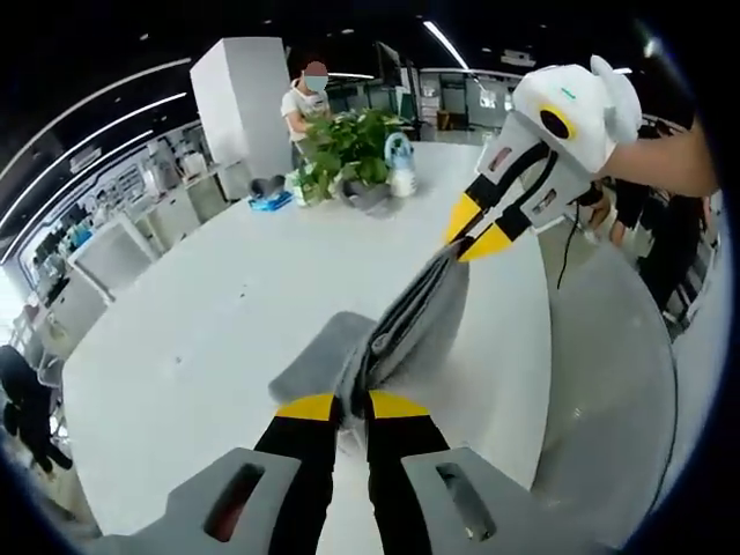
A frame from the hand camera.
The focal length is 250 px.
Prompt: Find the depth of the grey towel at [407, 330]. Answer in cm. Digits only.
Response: 14.1

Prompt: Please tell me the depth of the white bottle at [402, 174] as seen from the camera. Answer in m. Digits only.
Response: 0.690

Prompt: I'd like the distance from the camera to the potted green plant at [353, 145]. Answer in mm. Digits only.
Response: 631

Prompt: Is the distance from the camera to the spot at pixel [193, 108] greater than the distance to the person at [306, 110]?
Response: Yes.

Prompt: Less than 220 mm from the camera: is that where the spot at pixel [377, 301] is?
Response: No.

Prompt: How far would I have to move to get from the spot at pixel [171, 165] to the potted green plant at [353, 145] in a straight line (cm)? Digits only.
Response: 319.7

